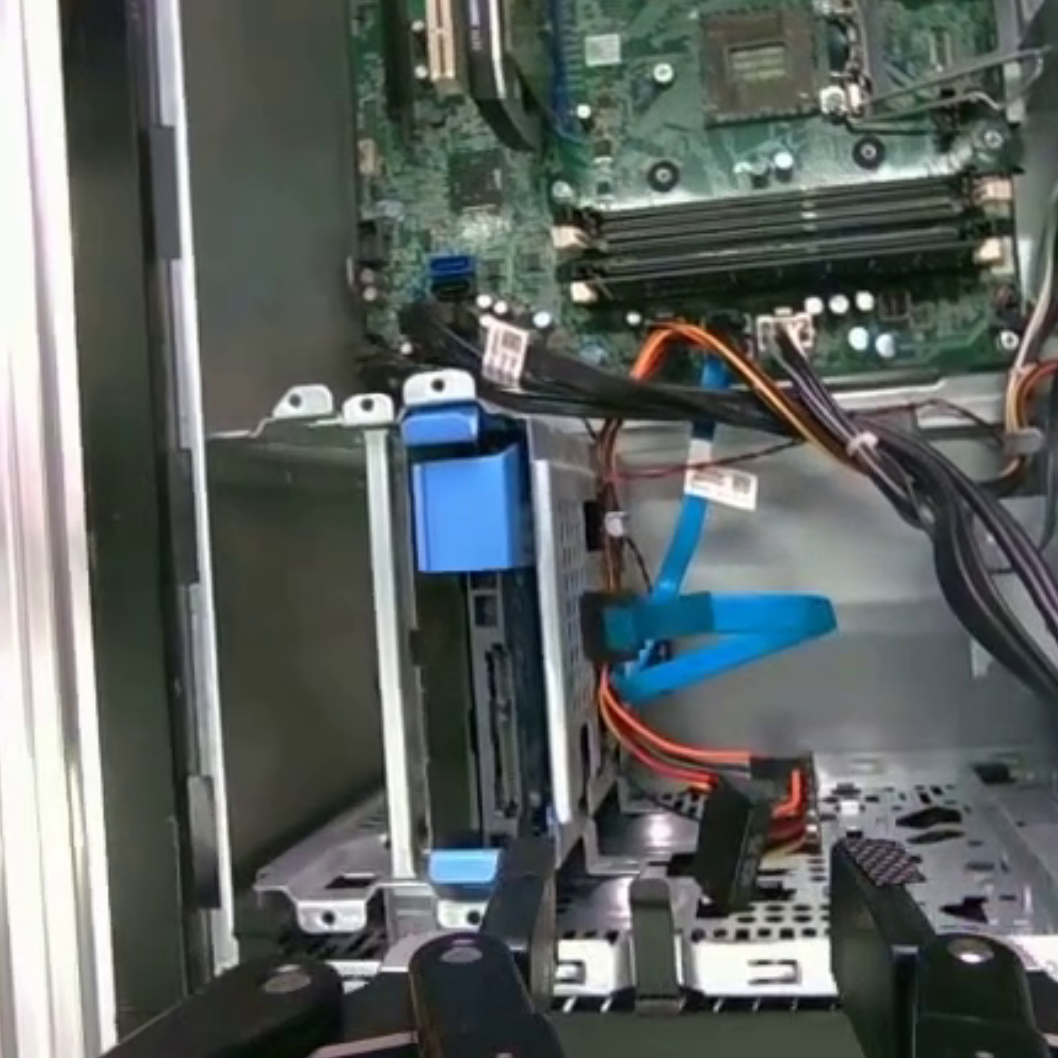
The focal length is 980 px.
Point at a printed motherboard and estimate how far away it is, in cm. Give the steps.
Pixel: (729, 116)
Opposite edges: (360, 140), (1014, 140)
Size in pixels = 1014 - 360 = 654 px
Actual size ≈ 24.8 cm
Distance from the camera = focal length · actual size / size in pixels = 980 · 24.8 / 654 = 37.2 cm
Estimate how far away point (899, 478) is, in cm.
29.6
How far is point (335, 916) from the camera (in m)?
0.233
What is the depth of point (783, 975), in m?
0.207
